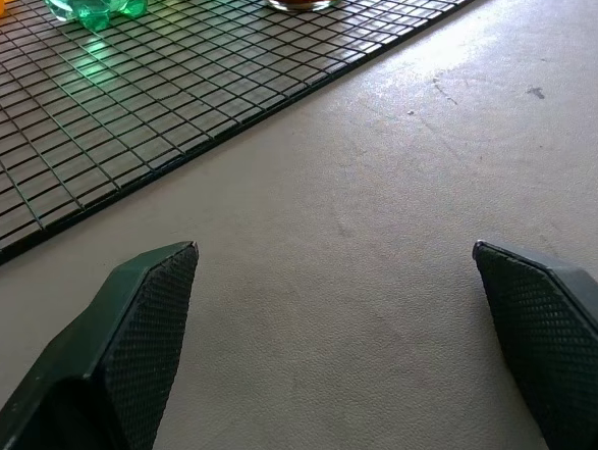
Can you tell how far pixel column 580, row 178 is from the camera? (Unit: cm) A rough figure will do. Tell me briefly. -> Looking through the camera, pixel column 580, row 178 is about 13cm away.
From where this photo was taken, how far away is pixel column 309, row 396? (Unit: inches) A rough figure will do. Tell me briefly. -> The camera is separated from pixel column 309, row 396 by 3in.
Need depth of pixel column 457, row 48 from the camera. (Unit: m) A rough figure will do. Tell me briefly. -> Pixel column 457, row 48 is at a depth of 0.20m.
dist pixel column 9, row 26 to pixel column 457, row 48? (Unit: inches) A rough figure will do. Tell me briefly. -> Between pixel column 9, row 26 and pixel column 457, row 48, the distance is 10in.
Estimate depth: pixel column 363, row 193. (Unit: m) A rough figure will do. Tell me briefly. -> From the lens, pixel column 363, row 193 is about 0.13m away.
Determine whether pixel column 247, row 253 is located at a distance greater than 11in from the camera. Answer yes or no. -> no
